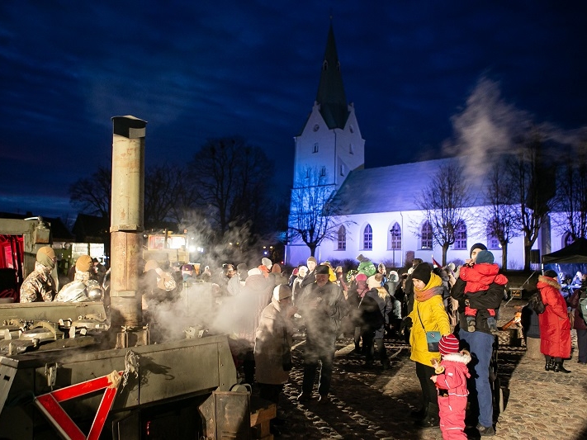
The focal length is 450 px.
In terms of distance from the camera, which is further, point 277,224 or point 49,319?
point 277,224

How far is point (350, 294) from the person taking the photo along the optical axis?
974cm

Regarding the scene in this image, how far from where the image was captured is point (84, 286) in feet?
19.9

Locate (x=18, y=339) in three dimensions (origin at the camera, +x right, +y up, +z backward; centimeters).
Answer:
(-233, -102, -378)

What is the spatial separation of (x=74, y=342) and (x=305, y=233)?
42173 millimetres

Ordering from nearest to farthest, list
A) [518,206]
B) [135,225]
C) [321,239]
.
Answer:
[135,225] → [518,206] → [321,239]

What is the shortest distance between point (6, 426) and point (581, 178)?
32388 millimetres

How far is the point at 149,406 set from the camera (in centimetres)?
353

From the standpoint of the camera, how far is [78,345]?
386cm

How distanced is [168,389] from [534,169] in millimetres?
31743

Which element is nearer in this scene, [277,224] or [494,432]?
[494,432]

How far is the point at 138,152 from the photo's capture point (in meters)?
4.16

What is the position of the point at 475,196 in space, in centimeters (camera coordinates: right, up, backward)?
(1604, 210, -3967)

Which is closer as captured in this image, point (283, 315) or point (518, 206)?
point (283, 315)

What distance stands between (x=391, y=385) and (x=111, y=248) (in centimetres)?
513

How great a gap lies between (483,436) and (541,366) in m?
4.16

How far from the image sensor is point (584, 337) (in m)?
8.70

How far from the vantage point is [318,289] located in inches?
269

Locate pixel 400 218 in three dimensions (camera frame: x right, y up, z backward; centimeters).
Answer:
(1034, 16, -4341)

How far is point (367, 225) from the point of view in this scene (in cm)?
4600

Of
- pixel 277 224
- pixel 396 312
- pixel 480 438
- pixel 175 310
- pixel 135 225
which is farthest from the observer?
pixel 277 224

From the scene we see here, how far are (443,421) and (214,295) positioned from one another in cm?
524

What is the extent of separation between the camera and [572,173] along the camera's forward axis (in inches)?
1153
